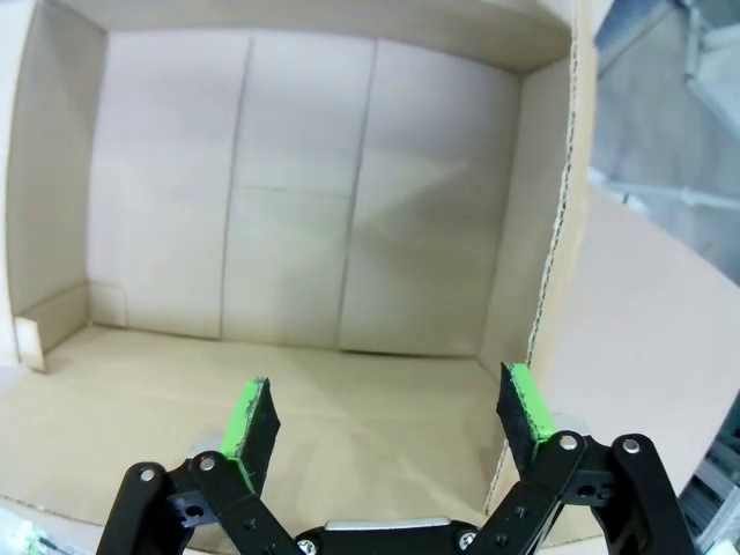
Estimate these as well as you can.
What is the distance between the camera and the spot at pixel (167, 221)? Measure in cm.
Roughly 29.3 cm.
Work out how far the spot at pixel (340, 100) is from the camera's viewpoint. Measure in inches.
About 11.4 in from the camera.
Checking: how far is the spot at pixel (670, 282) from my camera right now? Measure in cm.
37.2 cm or so.
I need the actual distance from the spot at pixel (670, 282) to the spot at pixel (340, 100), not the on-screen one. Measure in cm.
Around 37.8 cm.
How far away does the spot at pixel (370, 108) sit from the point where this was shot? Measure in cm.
I'd say 29.3 cm.
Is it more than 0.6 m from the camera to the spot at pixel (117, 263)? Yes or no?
No.
